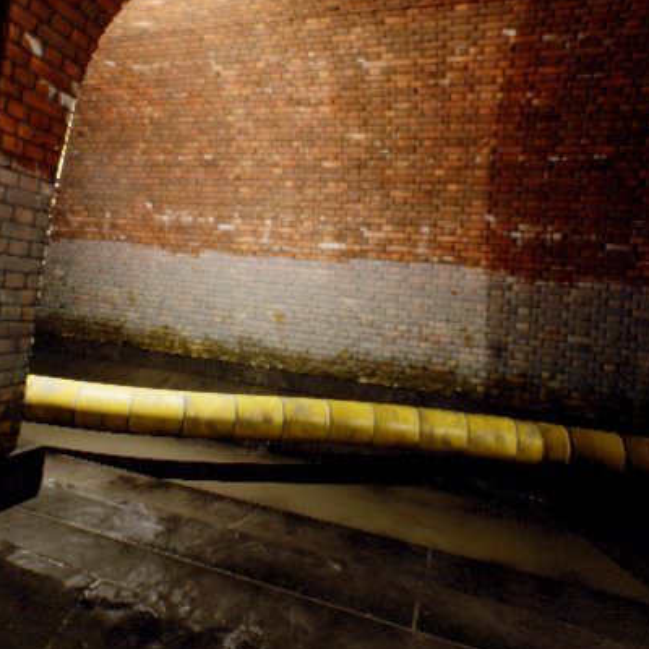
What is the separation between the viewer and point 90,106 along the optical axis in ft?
23.7

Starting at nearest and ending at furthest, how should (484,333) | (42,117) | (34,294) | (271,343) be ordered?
(42,117) < (34,294) < (484,333) < (271,343)

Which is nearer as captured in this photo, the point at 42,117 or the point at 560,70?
the point at 42,117

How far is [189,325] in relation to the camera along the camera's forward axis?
7.76 metres

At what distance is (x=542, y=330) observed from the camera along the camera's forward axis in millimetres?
6599

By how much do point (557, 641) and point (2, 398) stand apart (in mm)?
2892

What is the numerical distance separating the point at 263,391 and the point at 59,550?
4807 mm

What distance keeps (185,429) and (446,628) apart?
121 inches

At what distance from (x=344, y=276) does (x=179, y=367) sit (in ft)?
9.28

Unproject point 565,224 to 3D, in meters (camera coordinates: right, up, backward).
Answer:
(2.83, 1.23, -6.43)

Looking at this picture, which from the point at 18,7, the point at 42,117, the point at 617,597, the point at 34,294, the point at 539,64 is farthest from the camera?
the point at 539,64

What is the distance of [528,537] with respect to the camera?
4.63 metres

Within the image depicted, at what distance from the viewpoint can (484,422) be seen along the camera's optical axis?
18.2 ft

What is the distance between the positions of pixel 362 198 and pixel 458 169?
1255mm

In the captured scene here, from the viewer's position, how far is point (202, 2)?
16.5 ft

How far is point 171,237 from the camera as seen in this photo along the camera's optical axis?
7.77 m

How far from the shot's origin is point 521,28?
5.24 m

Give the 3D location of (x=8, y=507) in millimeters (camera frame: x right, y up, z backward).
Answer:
(-1692, -964, -2723)

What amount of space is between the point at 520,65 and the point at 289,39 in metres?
2.57

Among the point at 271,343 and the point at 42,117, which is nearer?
the point at 42,117

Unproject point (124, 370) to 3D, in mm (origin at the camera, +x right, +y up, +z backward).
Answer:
(-3043, -671, -7662)

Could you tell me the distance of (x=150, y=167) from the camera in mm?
7625
